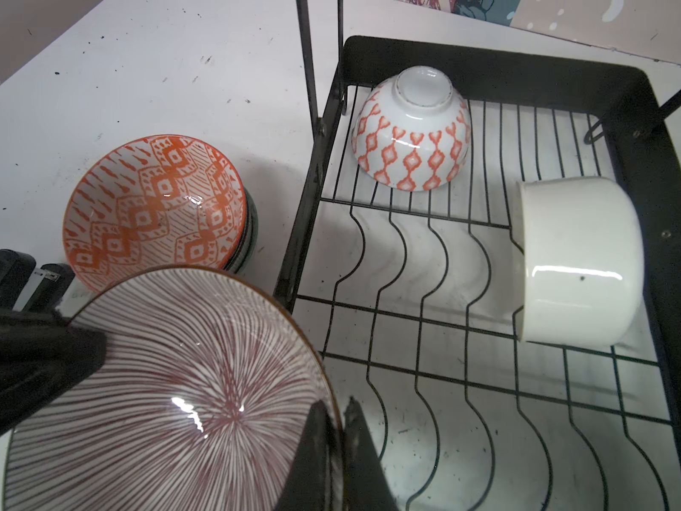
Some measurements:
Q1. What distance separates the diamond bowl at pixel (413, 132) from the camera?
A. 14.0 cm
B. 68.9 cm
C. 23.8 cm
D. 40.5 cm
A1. C

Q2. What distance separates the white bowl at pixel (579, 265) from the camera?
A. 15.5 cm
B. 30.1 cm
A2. A

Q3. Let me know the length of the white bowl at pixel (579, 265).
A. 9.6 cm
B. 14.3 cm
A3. A

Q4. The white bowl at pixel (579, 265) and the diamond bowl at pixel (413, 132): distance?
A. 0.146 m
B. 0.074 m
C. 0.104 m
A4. A

